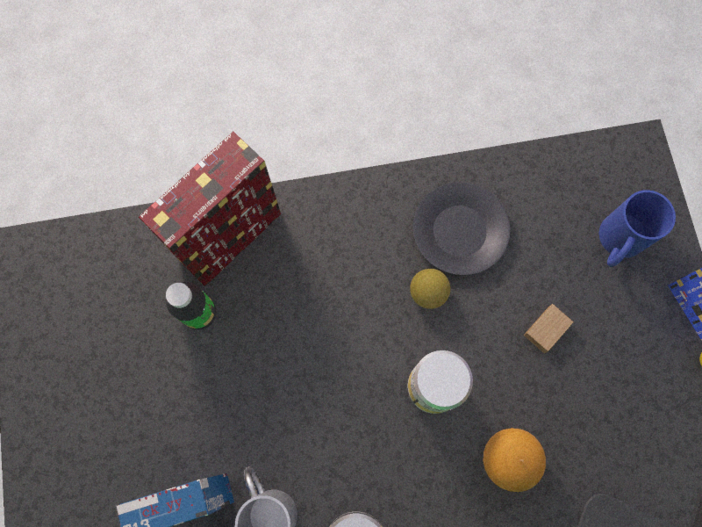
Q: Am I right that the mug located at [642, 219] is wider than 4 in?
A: No.
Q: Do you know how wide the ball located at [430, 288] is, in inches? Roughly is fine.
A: 2 in.
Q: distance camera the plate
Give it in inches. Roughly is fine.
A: 41 in.
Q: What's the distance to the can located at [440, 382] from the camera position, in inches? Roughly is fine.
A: 34 in.
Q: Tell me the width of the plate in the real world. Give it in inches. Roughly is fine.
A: 5 in.
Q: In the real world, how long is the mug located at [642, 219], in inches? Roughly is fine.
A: 4 in.
